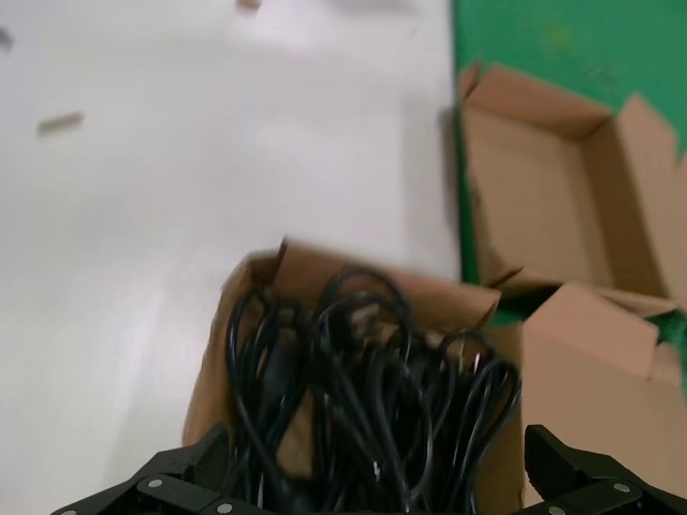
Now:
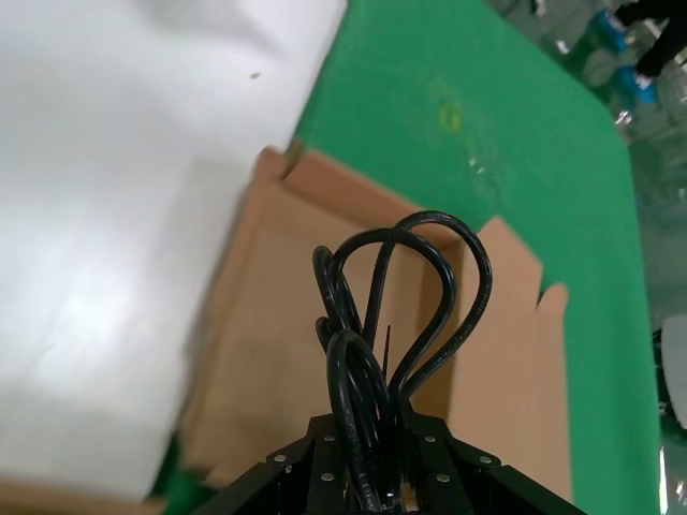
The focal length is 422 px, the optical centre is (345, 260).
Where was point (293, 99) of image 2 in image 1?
[444, 44]
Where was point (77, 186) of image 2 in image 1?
[343, 125]
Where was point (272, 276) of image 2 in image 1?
[482, 167]
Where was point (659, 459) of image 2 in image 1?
out of view
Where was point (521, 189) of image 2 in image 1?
[632, 81]
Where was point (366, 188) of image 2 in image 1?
[535, 87]
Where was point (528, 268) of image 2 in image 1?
[665, 137]
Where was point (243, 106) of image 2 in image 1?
[415, 56]
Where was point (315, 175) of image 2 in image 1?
[494, 87]
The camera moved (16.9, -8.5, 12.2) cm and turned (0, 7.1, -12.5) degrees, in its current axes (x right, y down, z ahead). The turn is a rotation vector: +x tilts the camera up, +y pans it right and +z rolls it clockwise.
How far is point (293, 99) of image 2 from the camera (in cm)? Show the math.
In image 1: (444, 44)
Lens distortion: small
Without the rotation = (444, 44) rotated by (0, -7.1, 12.5) degrees = (433, 70)
Shift in x = 433 - 293 = 140 px
Pixels from centre = 433 - 345 = 88 px
Depth = (focal length × move right - pixels from centre × move ahead) / shift = (422 × 16.9 - 88 × 12.2) / 140 = (7131.8 - 1073.6) / 140 = 6058.2 / 140 = 43.3 cm
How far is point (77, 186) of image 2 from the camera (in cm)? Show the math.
In image 1: (343, 125)
Lens distortion: small
Without the rotation = (343, 125) rotated by (0, -7.1, 12.5) degrees = (320, 122)
Shift in x = 320 - 77 = 243 px
Pixels from centre = 320 - 345 = -25 px
Depth = (focal length × move right - pixels from centre × move ahead) / shift = (422 × 16.9 - (-25) × 12.2) / 243 = (7131.8 - (-305)) / 243 = 7436.8 / 243 = 30.6 cm
